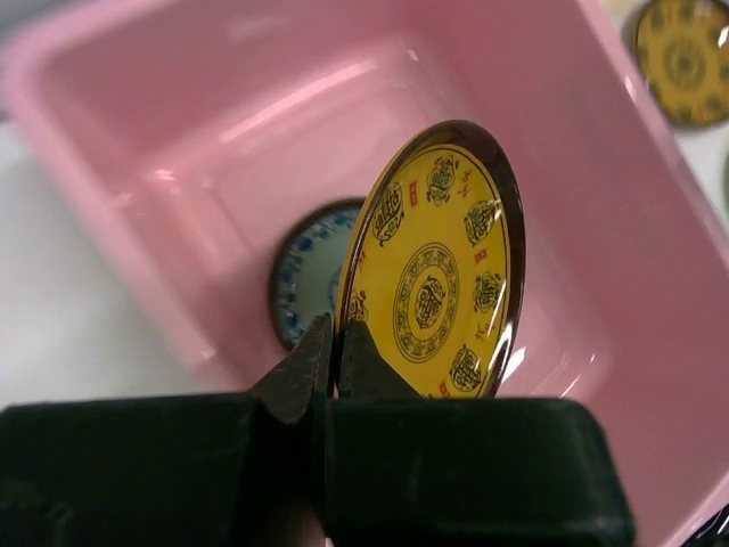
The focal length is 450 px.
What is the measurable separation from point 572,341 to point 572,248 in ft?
0.312

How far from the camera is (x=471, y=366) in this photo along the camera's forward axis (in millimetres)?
211

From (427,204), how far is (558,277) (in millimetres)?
255

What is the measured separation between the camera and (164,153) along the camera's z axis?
1.088 feet

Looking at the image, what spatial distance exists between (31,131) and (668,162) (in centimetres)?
35.1

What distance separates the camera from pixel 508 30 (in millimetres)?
297

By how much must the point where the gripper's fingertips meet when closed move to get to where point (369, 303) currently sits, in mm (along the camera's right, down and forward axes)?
(7, -8, 15)

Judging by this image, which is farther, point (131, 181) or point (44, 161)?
point (131, 181)

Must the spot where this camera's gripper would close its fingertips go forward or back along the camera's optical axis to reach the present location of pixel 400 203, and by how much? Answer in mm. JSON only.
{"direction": "forward", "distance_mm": 19}

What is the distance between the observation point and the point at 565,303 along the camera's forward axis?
1.317 feet

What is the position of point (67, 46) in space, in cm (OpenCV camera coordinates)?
(-14.0, -10.6, 20.5)

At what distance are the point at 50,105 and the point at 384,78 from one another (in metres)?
0.249

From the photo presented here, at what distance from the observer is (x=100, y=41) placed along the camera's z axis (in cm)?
21.4

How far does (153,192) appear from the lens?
0.333 m

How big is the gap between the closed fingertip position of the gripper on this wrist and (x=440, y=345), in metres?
0.067

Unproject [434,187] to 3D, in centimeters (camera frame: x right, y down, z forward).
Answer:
(2.7, -3.6, 18.4)

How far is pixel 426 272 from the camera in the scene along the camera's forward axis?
0.191m

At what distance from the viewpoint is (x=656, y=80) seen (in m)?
0.443

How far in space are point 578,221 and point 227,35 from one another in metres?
0.282

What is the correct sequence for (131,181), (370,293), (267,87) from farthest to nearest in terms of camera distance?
(267,87), (131,181), (370,293)

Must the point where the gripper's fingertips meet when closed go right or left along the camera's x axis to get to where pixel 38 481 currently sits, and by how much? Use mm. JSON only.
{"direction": "left", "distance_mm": 16}

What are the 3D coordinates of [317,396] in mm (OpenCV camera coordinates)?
(-10, 23, 83)

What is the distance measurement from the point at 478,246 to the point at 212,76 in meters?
0.215

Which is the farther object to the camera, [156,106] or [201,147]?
[201,147]

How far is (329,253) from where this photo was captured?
0.352m

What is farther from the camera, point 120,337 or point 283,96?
point 283,96

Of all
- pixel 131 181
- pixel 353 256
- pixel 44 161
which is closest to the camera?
pixel 353 256
